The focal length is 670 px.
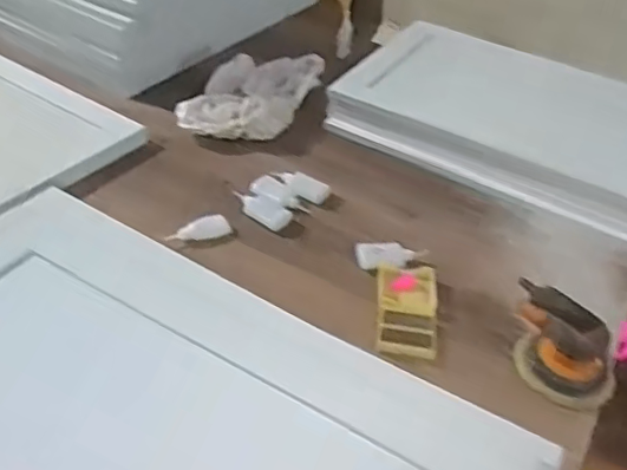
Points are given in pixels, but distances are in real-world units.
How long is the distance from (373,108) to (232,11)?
436 millimetres

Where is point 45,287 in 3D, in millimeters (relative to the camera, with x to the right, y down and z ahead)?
(-303, 59, 755)

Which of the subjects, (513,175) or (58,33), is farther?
(58,33)

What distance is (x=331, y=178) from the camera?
1.087 meters

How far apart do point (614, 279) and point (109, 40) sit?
95.9 cm

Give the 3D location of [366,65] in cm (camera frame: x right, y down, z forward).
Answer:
(10.4, -33.0, 130.0)

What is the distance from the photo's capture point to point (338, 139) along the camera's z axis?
1179 mm

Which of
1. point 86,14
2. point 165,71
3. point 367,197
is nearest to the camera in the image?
point 367,197

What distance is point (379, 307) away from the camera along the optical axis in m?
0.888

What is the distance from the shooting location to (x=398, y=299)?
0.899m

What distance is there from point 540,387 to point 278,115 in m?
0.635

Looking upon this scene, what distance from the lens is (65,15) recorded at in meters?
1.246

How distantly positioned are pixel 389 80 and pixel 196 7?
410mm

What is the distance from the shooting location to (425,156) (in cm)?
113.9

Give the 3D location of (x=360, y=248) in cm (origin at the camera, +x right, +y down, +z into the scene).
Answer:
(6.8, 2.0, 96.7)

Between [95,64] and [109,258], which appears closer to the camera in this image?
[109,258]

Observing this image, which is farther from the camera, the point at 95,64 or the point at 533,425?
the point at 95,64

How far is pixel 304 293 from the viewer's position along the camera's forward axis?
2.980 ft

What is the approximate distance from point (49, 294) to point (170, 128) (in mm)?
719

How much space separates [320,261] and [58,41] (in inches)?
28.72

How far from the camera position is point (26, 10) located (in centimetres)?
129.9

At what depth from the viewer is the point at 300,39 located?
5.549 ft

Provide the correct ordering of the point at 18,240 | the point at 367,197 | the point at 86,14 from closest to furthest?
the point at 18,240 < the point at 367,197 < the point at 86,14
